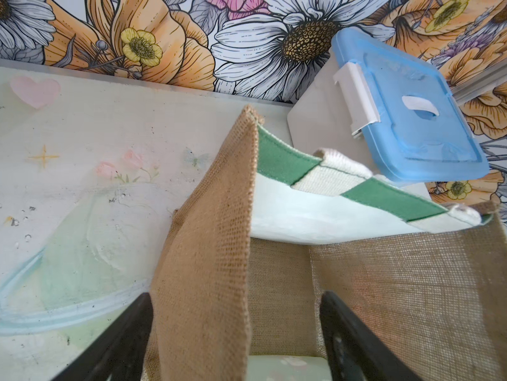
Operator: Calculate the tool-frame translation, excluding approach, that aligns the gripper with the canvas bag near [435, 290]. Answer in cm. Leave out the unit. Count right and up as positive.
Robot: [19.7, -9.8]
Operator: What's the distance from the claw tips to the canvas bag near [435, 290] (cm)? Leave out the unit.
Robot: 23.6
